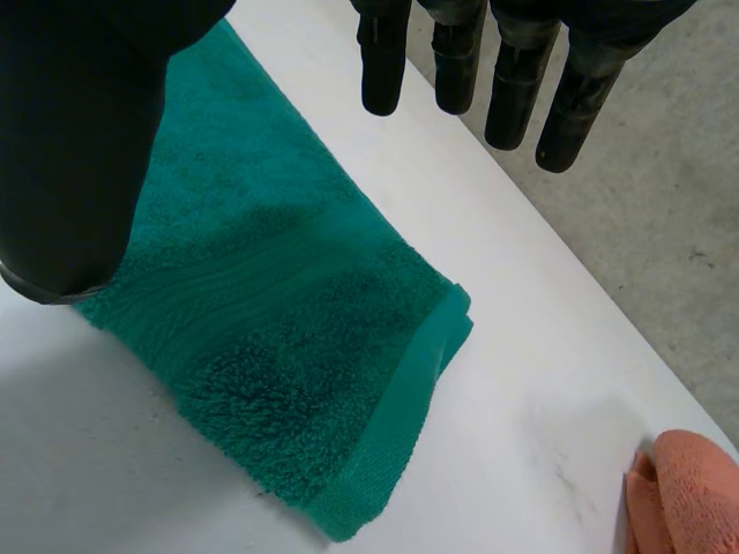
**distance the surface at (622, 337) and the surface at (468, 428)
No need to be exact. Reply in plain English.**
Looks like 0.36 metres.

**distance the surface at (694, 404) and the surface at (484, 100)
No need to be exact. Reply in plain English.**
Looks like 0.47 metres.

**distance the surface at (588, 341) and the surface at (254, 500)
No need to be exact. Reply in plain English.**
Looks like 0.38 metres.

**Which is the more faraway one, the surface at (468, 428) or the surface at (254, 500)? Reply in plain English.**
The surface at (468, 428) is farther.

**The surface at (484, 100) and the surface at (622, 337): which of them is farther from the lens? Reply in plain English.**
The farther one is the surface at (484, 100).

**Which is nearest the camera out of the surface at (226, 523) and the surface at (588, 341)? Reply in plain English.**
The surface at (226, 523) sits closer.

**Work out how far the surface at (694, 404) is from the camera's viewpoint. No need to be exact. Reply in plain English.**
It's 0.55 metres away.

